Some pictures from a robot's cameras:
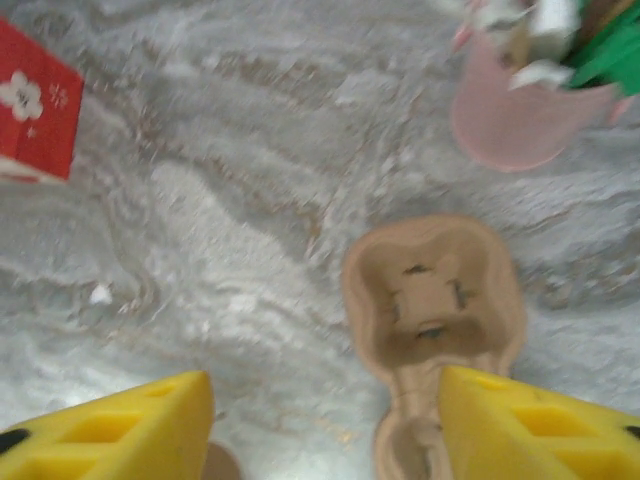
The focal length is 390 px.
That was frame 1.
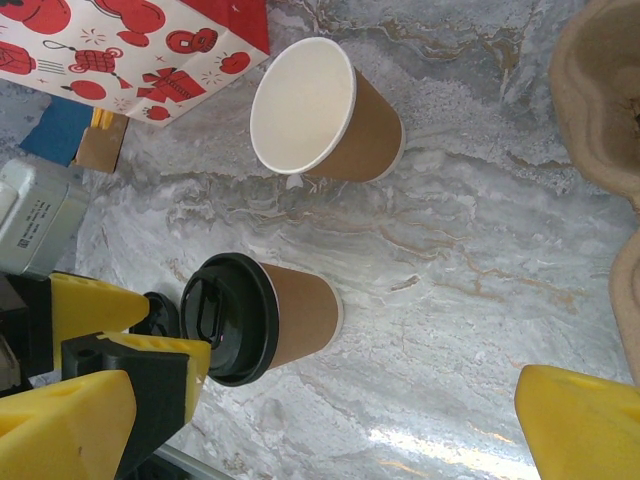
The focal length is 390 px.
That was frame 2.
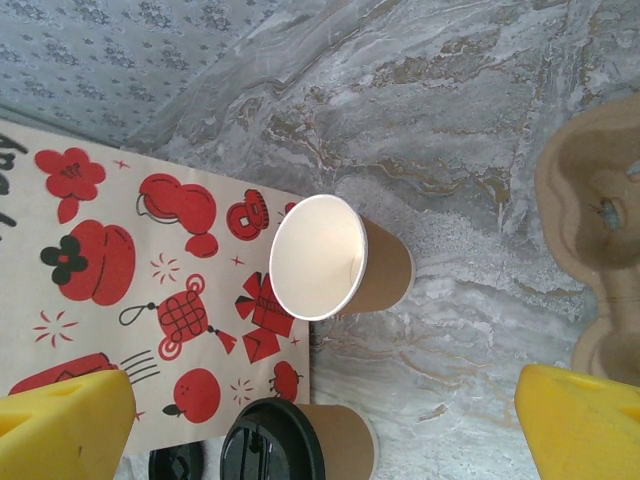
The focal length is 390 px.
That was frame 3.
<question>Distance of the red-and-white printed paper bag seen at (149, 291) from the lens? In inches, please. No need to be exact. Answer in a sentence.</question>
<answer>In camera coordinates, the red-and-white printed paper bag seen at (149, 291) has a depth of 11 inches.</answer>
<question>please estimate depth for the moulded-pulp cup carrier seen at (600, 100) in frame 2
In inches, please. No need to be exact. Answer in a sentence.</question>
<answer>From where the picture was taken, the moulded-pulp cup carrier seen at (600, 100) in frame 2 is about 7 inches away.</answer>
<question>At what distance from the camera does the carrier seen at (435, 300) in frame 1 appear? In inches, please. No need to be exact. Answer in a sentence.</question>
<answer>From where the picture was taken, the carrier seen at (435, 300) in frame 1 is about 11 inches away.</answer>
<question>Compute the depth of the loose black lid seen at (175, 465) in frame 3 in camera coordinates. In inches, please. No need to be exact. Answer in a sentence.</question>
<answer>Seen from the camera, the loose black lid seen at (175, 465) in frame 3 lies at a depth of 18 inches.</answer>
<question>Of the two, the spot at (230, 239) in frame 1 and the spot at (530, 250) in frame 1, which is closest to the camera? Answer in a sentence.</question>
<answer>In the depth comparison of the spot at (230, 239) in frame 1 and the spot at (530, 250) in frame 1, the closer one is the spot at (530, 250) in frame 1.</answer>
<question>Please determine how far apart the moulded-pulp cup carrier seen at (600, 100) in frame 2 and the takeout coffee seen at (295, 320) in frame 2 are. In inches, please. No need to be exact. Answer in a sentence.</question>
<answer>As the crow flies, the moulded-pulp cup carrier seen at (600, 100) in frame 2 to the takeout coffee seen at (295, 320) in frame 2 is 8 inches.</answer>
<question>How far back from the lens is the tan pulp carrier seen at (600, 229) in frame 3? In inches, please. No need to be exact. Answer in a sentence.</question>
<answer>Measured from the camera, the tan pulp carrier seen at (600, 229) in frame 3 is 9 inches away.</answer>
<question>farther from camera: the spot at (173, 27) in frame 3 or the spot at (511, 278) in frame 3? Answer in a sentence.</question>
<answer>Looking at the spot at (173, 27) in frame 3 and the spot at (511, 278) in frame 3, the one further back is the spot at (173, 27) in frame 3.</answer>
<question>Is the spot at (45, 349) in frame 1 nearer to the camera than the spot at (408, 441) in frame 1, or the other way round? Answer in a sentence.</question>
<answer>Between the spot at (45, 349) in frame 1 and the spot at (408, 441) in frame 1, the nearer to the camera turns out to be the spot at (408, 441) in frame 1.</answer>
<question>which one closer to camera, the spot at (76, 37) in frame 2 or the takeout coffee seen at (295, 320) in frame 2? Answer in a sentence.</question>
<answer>Of the spot at (76, 37) in frame 2 and the takeout coffee seen at (295, 320) in frame 2, the lower depth value goes to the takeout coffee seen at (295, 320) in frame 2.</answer>
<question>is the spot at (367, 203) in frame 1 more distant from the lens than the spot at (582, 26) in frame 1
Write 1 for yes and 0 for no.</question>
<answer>1</answer>
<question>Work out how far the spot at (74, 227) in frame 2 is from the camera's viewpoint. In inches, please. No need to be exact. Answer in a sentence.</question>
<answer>Measured from the camera, the spot at (74, 227) in frame 2 is 7 inches away.</answer>
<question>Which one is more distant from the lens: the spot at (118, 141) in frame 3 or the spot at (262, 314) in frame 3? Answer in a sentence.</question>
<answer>Comparing the spot at (118, 141) in frame 3 with the spot at (262, 314) in frame 3, the object at greater depth is the spot at (118, 141) in frame 3.</answer>
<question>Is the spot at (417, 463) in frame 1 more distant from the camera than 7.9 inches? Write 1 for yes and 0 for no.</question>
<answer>1</answer>
